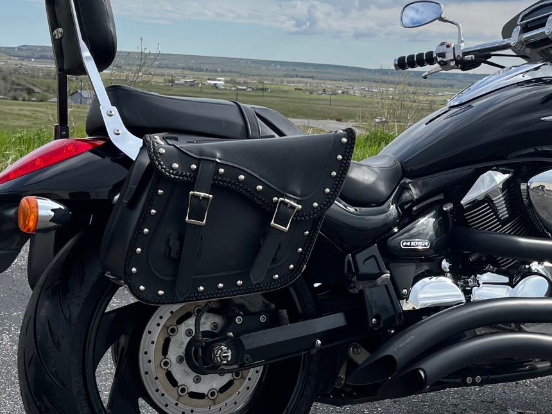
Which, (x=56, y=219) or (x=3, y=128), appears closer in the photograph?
(x=56, y=219)

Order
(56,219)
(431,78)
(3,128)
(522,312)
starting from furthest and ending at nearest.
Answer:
(3,128), (431,78), (522,312), (56,219)

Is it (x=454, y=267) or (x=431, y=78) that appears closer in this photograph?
(x=454, y=267)

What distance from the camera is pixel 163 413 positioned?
106 inches

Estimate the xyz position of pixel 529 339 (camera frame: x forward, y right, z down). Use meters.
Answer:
(2.91, 0.80, 0.42)

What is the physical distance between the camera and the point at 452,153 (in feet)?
9.70

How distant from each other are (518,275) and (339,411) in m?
0.92

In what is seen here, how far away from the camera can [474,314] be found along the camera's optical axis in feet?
9.26

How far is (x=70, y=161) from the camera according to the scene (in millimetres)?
2463

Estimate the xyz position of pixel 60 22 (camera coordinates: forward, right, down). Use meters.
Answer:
(2.51, -0.55, -0.47)

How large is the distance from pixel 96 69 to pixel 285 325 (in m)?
0.87

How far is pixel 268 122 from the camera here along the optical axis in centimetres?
272

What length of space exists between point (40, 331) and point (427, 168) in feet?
4.11

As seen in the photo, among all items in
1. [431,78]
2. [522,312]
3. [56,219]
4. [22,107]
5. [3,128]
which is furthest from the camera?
[22,107]

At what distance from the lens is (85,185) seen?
244 centimetres

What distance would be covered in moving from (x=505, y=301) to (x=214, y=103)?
42.9 inches

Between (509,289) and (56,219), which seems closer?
(56,219)

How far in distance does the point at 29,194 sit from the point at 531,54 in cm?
193

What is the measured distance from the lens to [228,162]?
2447mm

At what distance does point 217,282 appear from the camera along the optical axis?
2.47 meters

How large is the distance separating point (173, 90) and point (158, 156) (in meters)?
0.93

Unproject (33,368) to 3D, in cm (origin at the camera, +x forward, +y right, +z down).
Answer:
(248, -60, 41)

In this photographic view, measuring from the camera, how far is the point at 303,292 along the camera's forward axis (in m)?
2.75
